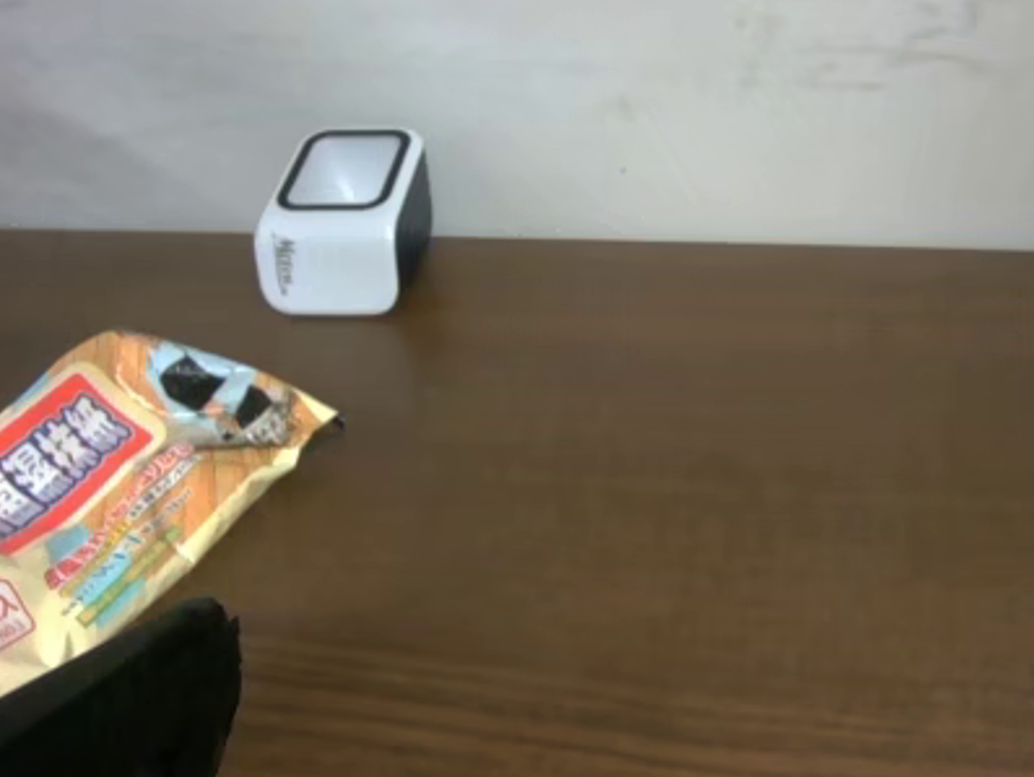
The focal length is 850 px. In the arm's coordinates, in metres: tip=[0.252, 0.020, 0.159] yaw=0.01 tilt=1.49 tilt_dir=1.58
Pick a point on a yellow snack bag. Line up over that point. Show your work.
Yellow snack bag: at (37, 521)
Going straight down, the gripper lands: below the image
Offset right in the image ≈ -0.230 m
Offset up in the image ≈ 0.174 m
Image right, in the arm's axes = (cos(yaw), sin(yaw)) = (cos(0.01), sin(0.01)) = (1.000, 0.010)
Image up, in the arm's axes = (-sin(yaw), cos(yaw)) = (-0.010, 1.000)
Move = offset right * image right + offset up * image up = -0.230 * (1.000, 0.010) + 0.174 * (-0.010, 1.000) = (-0.232, 0.172) m
Goal = tip + move = (0.252, 0.020) + (-0.232, 0.172) = (0.020, 0.192) m
Length of the move = sqrt((-0.232)^2 + 0.172^2) = 0.289 m
Lined up already (within 0.02 m)? 0.289 >= 0.02, so no
